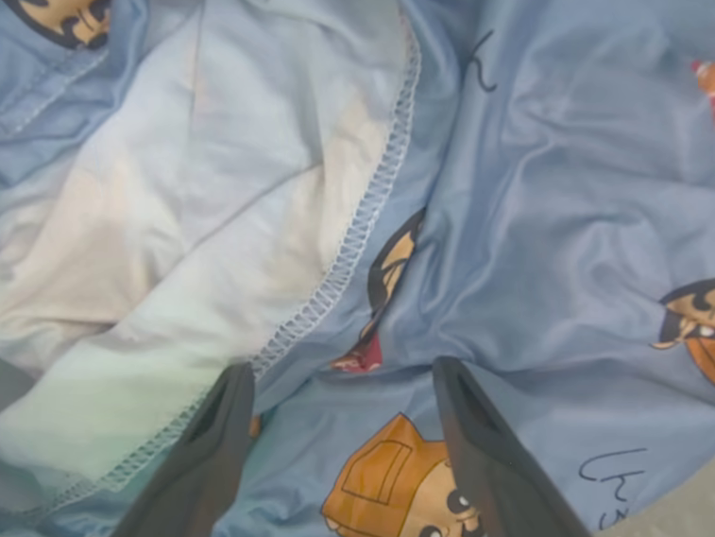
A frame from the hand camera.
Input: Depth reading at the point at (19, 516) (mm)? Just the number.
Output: 105
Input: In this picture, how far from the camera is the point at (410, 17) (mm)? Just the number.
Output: 97
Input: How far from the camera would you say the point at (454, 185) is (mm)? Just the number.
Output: 107
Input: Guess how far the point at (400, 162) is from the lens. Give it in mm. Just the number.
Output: 107
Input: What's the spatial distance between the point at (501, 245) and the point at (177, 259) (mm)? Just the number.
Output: 75
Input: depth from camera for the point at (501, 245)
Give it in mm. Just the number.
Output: 112
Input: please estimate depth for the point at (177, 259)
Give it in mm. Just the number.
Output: 102
